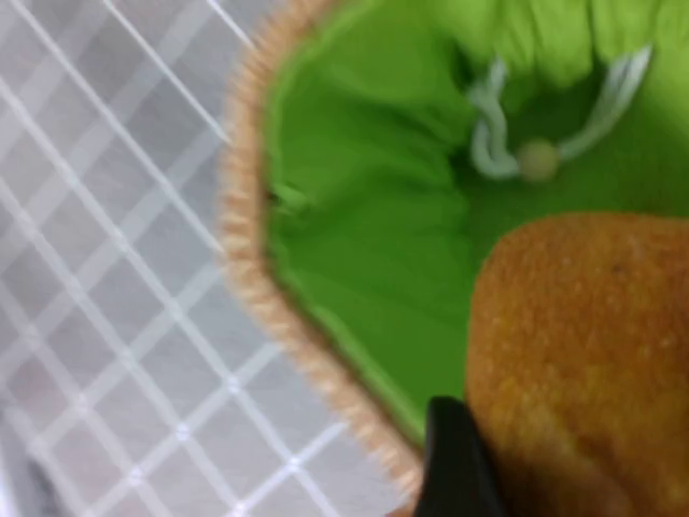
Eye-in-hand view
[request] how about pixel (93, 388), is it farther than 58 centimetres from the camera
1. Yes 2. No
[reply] 2
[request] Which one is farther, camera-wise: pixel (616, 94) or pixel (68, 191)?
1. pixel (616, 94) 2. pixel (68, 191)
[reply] 2
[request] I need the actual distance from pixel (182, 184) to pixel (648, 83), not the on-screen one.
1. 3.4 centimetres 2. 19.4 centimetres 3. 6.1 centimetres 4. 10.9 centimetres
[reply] 2
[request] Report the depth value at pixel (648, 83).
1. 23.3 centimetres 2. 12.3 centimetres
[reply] 1
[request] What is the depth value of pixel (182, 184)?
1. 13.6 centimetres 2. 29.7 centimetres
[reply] 2
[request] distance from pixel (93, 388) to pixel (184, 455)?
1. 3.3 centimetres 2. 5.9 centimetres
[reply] 2
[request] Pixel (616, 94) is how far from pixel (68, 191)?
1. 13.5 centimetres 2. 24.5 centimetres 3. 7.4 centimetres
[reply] 2
